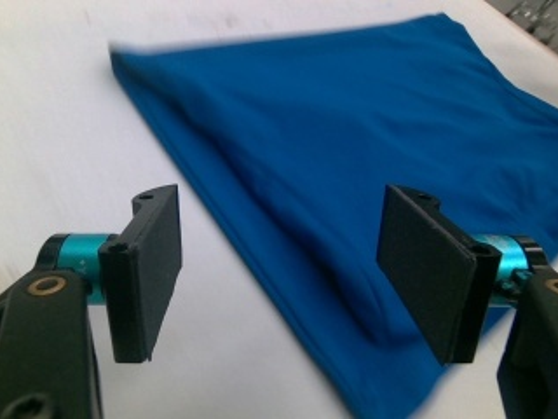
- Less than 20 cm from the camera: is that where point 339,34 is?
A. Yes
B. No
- B
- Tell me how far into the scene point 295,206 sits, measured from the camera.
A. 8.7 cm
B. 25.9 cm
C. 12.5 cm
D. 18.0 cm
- D
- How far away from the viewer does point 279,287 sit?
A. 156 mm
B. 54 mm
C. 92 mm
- A
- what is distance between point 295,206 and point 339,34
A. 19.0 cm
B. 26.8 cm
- A
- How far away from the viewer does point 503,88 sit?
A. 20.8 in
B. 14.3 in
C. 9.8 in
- B
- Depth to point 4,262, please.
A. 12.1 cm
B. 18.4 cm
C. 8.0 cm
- A
